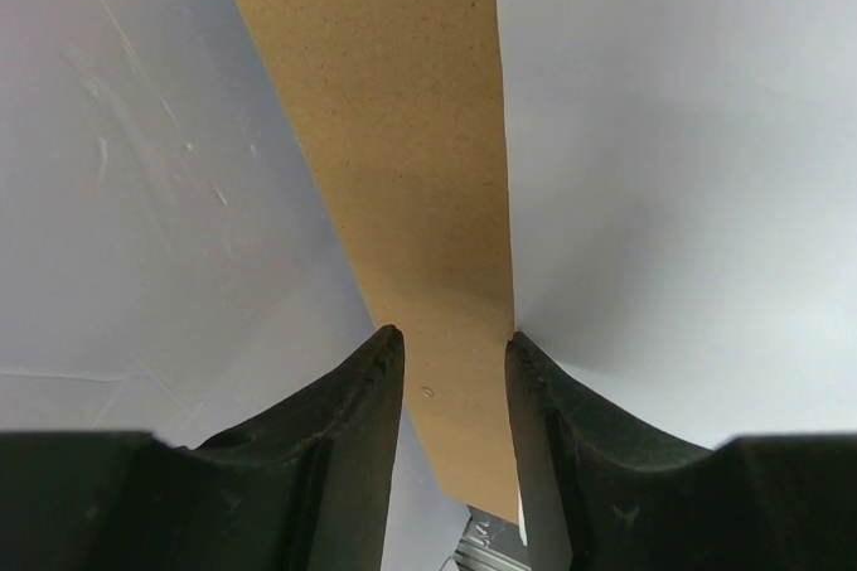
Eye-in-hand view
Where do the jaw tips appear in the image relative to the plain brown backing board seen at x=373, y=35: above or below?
below
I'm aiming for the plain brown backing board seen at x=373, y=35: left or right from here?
left
